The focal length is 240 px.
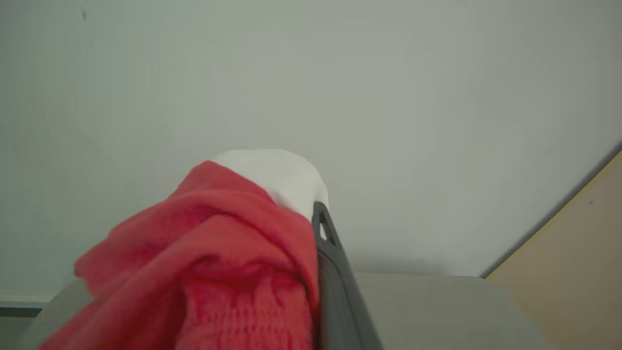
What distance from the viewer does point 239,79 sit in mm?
298

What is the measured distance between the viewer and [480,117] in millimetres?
442

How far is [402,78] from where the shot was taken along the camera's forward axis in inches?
14.76

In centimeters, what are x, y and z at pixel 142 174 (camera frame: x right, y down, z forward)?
(-23.8, -2.8, 33.4)

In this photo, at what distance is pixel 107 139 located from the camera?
297mm

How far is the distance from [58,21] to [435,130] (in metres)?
0.544

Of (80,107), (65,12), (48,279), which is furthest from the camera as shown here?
(48,279)

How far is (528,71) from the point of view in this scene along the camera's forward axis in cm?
40.6

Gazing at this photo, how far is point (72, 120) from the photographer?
0.276 metres

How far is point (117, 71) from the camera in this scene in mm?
261

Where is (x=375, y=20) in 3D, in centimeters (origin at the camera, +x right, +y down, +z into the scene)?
(9.0, -23.7, 31.7)

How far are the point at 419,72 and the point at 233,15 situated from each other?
284 mm

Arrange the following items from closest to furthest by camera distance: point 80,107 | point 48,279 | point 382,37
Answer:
1. point 80,107
2. point 382,37
3. point 48,279

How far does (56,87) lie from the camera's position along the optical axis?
253 mm

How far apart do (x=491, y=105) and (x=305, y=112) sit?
13.91 inches

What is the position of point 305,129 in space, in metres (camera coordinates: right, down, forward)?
(-0.007, -0.108, 0.394)

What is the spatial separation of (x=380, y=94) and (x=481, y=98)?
20.1 cm

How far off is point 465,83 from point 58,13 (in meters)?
0.550

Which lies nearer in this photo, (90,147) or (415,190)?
(90,147)

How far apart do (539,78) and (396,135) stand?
0.290 meters

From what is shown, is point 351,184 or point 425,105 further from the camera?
point 351,184

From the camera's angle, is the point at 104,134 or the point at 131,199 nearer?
the point at 104,134

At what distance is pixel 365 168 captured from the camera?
18.93 inches
